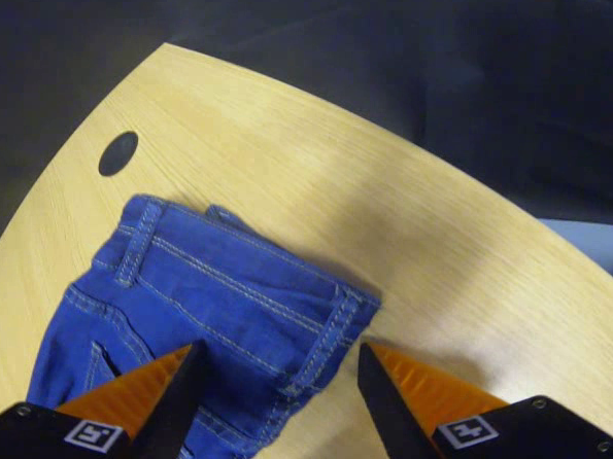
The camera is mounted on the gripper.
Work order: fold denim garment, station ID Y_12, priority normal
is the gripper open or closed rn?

Open

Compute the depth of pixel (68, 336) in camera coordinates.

approximately 156 mm

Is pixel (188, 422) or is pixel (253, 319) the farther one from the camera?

pixel (253, 319)

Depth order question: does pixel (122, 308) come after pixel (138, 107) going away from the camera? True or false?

false

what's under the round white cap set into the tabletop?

The round spot in the tabletop is dark, not white, and what's under it can't be seen.

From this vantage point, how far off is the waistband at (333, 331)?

approximately 137 mm

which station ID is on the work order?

The station ID is Y_12.

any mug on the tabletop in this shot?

No

